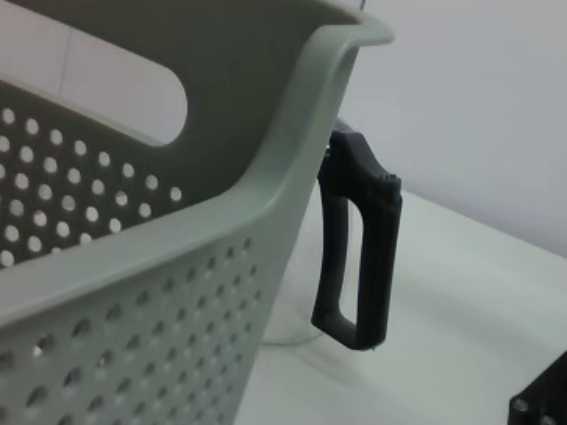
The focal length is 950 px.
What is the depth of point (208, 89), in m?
0.301
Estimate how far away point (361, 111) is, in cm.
88.3
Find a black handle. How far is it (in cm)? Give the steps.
Position in the image: (352, 177)
Endpoints: (353, 349), (363, 136)
Size in the image = sqrt((363 - 353)**2 + (349 - 136)**2) = 213 px
Real size ~ 10.7 cm
Distance = focal length * real size / size in the image = 950 * 10.7 / 213 = 47.7 cm
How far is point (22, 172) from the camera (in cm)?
33.7
